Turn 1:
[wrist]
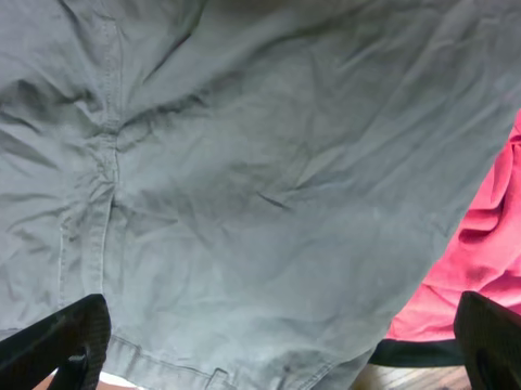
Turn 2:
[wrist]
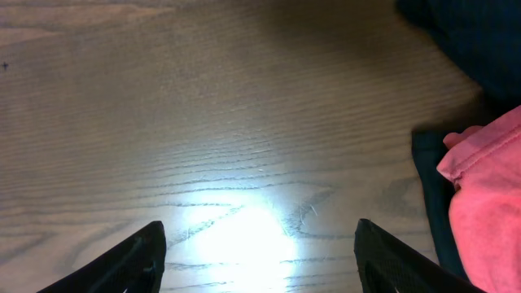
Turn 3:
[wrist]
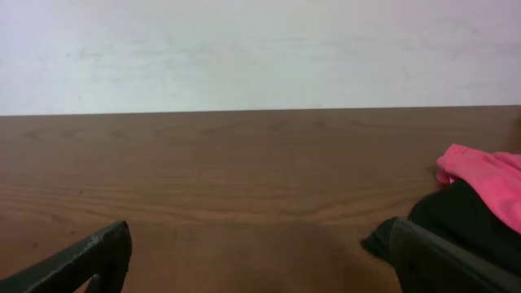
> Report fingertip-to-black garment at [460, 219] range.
~288 mm.
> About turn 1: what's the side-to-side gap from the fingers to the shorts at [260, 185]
Left by 16 mm.
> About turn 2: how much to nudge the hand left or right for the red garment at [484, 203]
Right by 187 mm.
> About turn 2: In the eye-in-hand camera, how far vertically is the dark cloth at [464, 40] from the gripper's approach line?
Up by 60 mm.
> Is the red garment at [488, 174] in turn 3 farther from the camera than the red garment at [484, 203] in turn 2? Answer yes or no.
Yes.
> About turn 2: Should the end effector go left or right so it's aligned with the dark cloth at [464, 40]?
Right.
